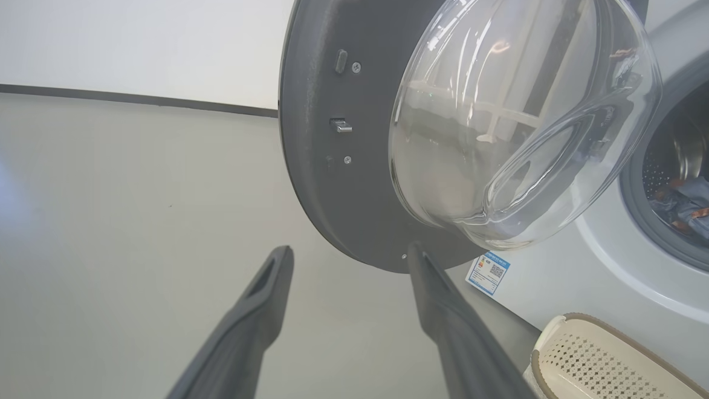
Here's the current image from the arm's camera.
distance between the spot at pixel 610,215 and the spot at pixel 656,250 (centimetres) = 8
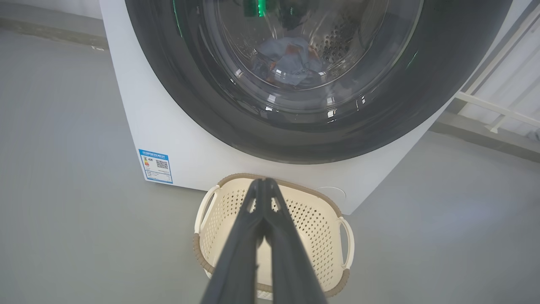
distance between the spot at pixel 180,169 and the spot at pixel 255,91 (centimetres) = 27
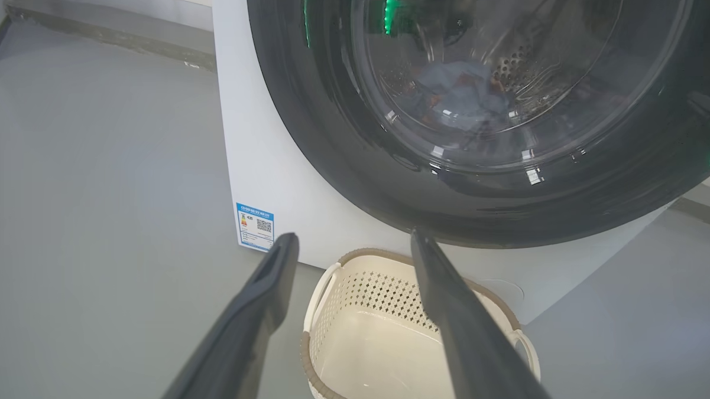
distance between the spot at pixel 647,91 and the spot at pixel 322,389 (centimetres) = 42
